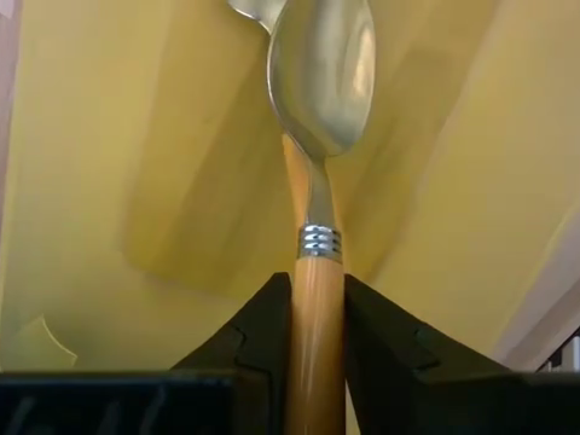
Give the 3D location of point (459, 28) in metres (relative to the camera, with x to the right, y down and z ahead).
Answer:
(0.059, -0.066, 0.138)

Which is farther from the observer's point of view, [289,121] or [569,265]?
[569,265]

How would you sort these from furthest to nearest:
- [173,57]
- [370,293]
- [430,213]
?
[430,213] > [173,57] > [370,293]

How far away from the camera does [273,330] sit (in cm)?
7.1

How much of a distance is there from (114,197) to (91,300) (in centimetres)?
5.0

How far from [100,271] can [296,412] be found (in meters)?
0.124

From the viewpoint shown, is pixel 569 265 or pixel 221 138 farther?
pixel 569 265

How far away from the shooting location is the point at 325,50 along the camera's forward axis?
11.8 cm

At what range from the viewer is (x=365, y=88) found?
0.126 m

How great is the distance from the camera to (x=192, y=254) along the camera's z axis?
0.535ft

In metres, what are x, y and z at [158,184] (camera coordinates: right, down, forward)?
(-0.052, -0.013, 0.152)

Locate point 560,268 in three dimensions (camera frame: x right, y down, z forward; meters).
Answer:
(0.120, 0.023, 0.176)

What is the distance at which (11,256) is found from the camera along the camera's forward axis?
0.158 metres

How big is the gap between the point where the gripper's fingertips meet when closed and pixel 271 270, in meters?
0.060

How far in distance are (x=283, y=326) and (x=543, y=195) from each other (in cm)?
14.1

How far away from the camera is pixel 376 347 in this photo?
0.234 feet

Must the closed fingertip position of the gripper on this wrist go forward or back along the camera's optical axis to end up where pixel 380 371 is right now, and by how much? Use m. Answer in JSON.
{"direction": "back", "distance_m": 0.040}

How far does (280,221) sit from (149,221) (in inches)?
2.11

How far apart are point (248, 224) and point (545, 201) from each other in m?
0.123

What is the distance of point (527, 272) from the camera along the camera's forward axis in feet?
0.574

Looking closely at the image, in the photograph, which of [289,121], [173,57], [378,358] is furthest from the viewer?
[173,57]

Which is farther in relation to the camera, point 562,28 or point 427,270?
point 427,270

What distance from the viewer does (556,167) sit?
15.8 centimetres

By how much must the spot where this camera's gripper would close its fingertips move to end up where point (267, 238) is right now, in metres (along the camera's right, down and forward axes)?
(-0.016, -0.011, 0.053)

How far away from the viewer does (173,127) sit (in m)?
0.145

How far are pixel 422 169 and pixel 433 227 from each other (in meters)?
0.026

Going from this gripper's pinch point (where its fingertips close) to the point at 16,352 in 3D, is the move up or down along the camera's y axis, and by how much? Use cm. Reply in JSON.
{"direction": "down", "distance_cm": 3.6}
